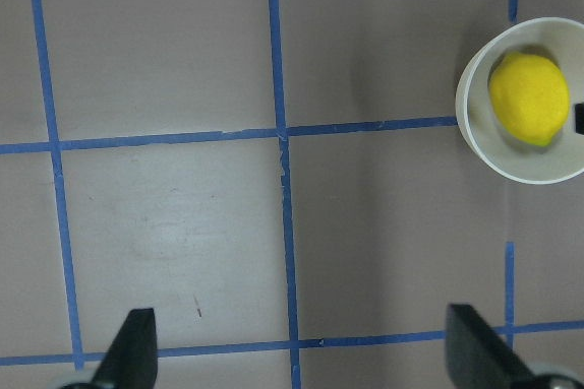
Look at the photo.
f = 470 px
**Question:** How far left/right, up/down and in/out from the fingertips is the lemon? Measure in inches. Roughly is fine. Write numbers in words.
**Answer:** Nine inches to the right, three inches up and twelve inches forward

